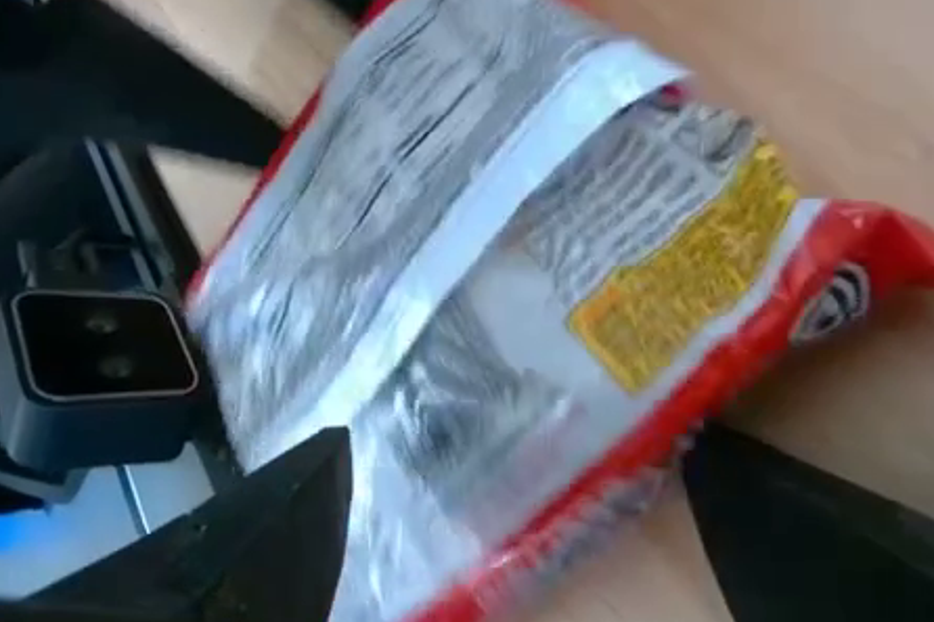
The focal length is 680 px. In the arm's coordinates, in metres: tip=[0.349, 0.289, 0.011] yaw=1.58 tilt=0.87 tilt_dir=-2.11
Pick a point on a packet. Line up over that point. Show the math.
Packet: pixel (512, 321)
Going straight down, the gripper lands at: (563, 455)
Error right in the picture: about 0.001 m
Error up in the picture: about 0.022 m
Picture right, in the arm's axes = (cos(yaw), sin(yaw)) = (cos(1.58), sin(1.58)) = (-0.009, 1.000)
Picture up, in the arm's axes = (-sin(yaw), cos(yaw)) = (-1.000, -0.009)
Move = error right * picture right + error up * picture up = 0.001 * (-0.009, 1.000) + 0.022 * (-1.000, -0.009) = (-0.022, 0.001) m
Goal = tip + move = (0.349, 0.289) + (-0.022, 0.001) = (0.327, 0.290) m
Distance to move = sqrt((-0.022)^2 + 0.001^2) = 0.022 m
Lined up to begin with (within 0.02 m)? 0.022 >= 0.02, so no
